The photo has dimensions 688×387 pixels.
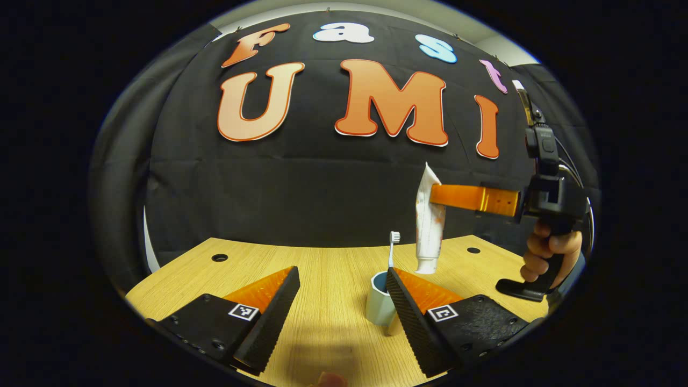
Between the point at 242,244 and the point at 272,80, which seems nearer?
the point at 272,80

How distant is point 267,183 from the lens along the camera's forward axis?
51.0 centimetres

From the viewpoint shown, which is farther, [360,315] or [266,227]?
[266,227]

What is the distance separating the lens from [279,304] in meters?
0.088

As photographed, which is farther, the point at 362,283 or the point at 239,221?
the point at 239,221

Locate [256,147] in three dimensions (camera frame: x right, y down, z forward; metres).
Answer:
(-0.276, -0.179, 0.473)

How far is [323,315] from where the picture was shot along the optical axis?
27.3cm

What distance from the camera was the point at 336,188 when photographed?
52.3cm

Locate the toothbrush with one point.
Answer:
(394, 237)

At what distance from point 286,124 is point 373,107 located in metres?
0.269

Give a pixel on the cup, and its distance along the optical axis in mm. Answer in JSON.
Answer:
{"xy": [379, 304], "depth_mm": 230}

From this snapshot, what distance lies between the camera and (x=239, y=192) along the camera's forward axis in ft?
1.687

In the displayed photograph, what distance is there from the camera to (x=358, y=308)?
0.978ft

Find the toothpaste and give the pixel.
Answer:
(428, 221)

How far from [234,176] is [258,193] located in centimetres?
11.4

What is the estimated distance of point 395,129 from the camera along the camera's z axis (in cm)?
47.6

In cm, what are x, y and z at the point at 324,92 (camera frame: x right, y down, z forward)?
(-5.7, -36.1, 42.8)

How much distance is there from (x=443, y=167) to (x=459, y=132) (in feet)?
0.570

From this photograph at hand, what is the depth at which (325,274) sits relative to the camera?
1.417ft

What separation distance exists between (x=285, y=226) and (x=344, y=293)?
0.324 m

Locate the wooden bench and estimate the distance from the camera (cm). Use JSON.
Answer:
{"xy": [332, 268], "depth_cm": 46.4}
